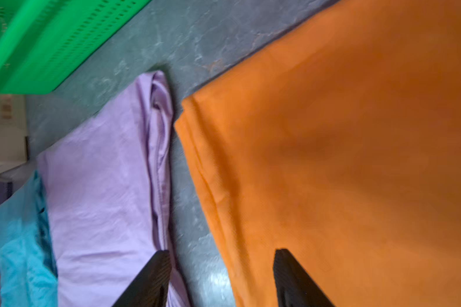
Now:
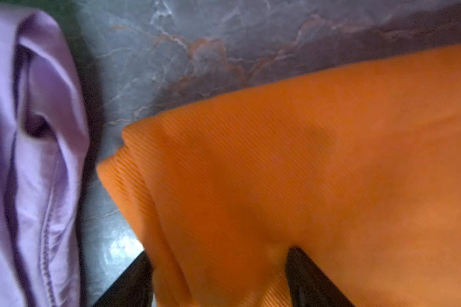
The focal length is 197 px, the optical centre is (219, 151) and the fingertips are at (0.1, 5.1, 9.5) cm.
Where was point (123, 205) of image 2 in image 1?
[182, 137]
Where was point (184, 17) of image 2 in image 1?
[206, 56]
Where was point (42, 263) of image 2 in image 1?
[156, 168]
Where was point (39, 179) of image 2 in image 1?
[156, 127]
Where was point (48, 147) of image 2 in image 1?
[159, 113]
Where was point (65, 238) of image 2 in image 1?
[164, 160]
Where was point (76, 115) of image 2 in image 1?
[168, 105]
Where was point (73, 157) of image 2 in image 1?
[167, 119]
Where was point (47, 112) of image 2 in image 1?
[159, 102]
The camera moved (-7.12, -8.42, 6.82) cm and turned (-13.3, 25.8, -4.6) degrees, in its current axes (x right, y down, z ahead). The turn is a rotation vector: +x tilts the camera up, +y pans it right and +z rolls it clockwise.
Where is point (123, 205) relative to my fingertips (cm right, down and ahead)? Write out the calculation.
Same point in image 1: (182, 137)
Lens distortion: small
Without the rotation = (182, 137) rotated by (13.3, -25.8, 4.6) degrees = (72, 72)
Parallax in y = 72 − 205 = -133 px
Pixels from centre = 72 − 151 = -79 px
Depth = (focal length × move down − pixels from centre × move ahead) / parallax = (197 × (-8.42) − (-79) × 6.82) / (-133) = (-1658.74 − (-538.78)) / (-133) = -1119.96 / (-133) = 8.4 cm
Right of the camera = (x − centre x) × depth / focal length = (123 − 219) × 8.4 / 197 = -4.1 cm
Down from the camera = (y − centre y) × depth / focal length = (205 − 151) × 8.4 / 197 = 2.3 cm
Offset = (right, down, depth) − fingertips = (-4.1, 2.3, 8.4) − (0.1, 5.1, 9.5) = (-4.2, -2.8, -1.1) cm
Between the fingers? no
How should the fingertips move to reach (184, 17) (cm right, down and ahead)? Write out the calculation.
Same point in image 1: (206, 56)
Lens distortion: small
Without the rotation = (206, 56) rotated by (13.3, -25.8, 4.6) degrees = (108, -36)
Parallax in x = 108 − 184 = -76 px
Pixels from centre = 108 − 219 = -111 px
Depth = (focal length × move right − pixels from centre × move ahead) / parallax = (197 × (-7.12) − (-111) × 6.82) / (-76) = (-1402.64 − (-757.02)) / (-76) = -645.62 / (-76) = 8.5 cm
Right of the camera ≈ -1.5 cm
Down from the camera ≈ -5.4 cm
Offset = (right, down, depth) − fingertips = (-1.5, -5.4, 8.5) − (0.1, 5.1, 9.5) = (-1.6, -10.5, -1.0) cm
Between the fingers? no
